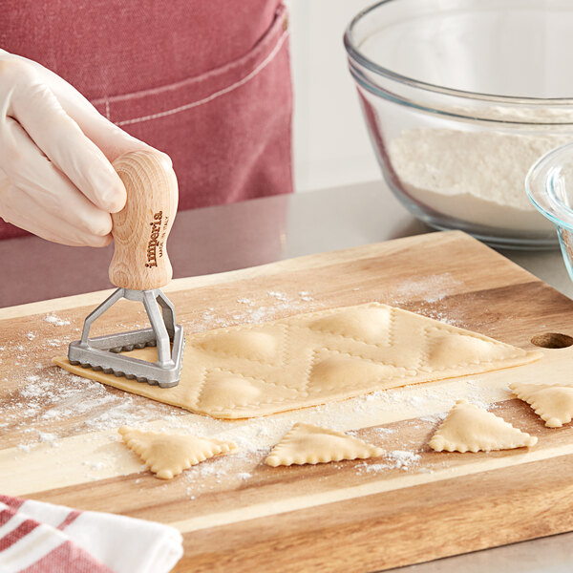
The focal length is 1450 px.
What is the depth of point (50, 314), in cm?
85.2
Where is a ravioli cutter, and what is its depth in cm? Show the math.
Pixel: (138, 277)
Endpoints: (131, 378), (150, 153)
Size in the image = √((150 − 131)² + (378 − 153)²) = 226 px
Physical size ≈ 11.9 cm
Distance = focal length × physical size ÷ size in the image = 1450 × 11.9 ÷ 226 = 76.3 cm
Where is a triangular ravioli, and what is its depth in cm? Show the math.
Pixel: (318, 447)
Endpoints: (272, 449), (383, 450)
Size in the image = √((383 − 272)² + (450 − 449)²) = 111 px
Physical size ≈ 5.4 cm
Distance = focal length × physical size ÷ size in the image = 1450 × 5.4 ÷ 111 = 70.5 cm
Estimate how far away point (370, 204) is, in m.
1.038
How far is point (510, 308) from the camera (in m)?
0.852
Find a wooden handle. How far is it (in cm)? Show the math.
Pixel: (143, 222)
Endpoints: (138, 289), (148, 151)
Size in the image = √((148 − 138)² + (289 − 151)²) = 138 px
Physical size ≈ 7.2 cm
Distance = focal length × physical size ÷ size in the image = 1450 × 7.2 ÷ 138 = 75.7 cm
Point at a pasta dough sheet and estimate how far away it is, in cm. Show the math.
Pixel: (317, 360)
Endpoints: (57, 364), (539, 352)
Size in the image = √((539 − 57)² + (364 − 352)²) = 482 px
Physical size ≈ 26.4 cm
Distance = focal length × physical size ÷ size in the image = 1450 × 26.4 ÷ 482 = 79.4 cm
